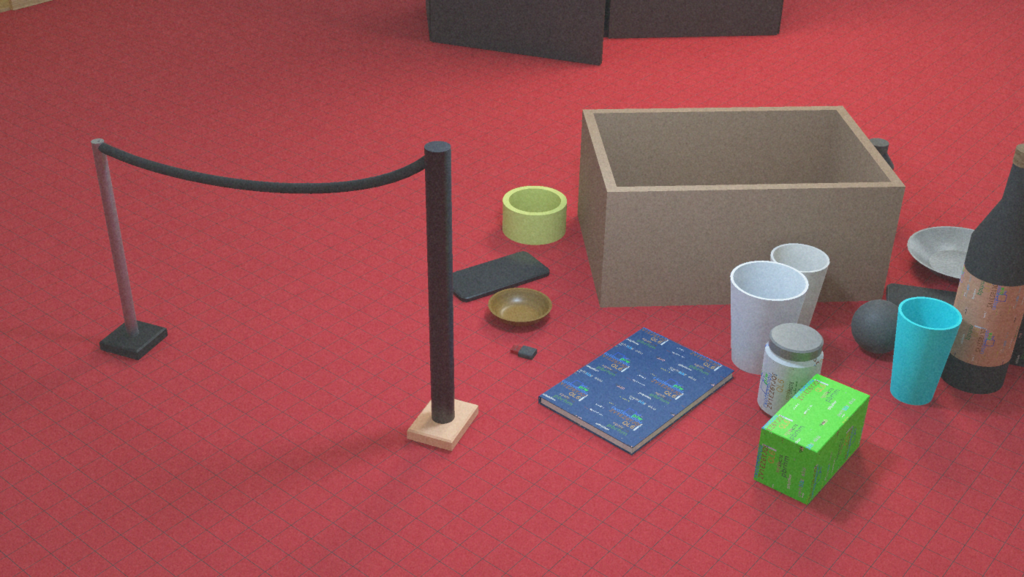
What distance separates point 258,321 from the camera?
151.8 cm

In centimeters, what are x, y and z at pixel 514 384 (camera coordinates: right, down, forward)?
(0.3, 11.5, 141.0)

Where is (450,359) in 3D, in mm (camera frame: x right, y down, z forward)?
(-66, 76, 1280)

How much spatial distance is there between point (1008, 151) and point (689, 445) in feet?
3.331

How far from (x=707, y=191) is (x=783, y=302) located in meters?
0.191

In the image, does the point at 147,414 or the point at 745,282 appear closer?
the point at 147,414

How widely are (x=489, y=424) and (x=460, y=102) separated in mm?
941

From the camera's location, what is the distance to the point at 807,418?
1.246 metres

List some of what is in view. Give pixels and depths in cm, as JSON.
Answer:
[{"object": "phone", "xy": [497, 276], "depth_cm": 160.7}]

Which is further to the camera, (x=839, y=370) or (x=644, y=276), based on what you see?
(x=644, y=276)

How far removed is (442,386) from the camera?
129.3cm

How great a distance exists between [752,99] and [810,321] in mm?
763

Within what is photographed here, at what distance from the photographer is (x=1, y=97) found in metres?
2.131

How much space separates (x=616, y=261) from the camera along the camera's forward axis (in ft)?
4.998

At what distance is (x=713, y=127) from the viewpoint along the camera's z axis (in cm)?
170.4

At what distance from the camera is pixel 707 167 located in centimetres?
173.7

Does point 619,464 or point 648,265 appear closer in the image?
point 619,464

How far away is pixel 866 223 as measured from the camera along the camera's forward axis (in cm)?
151.9
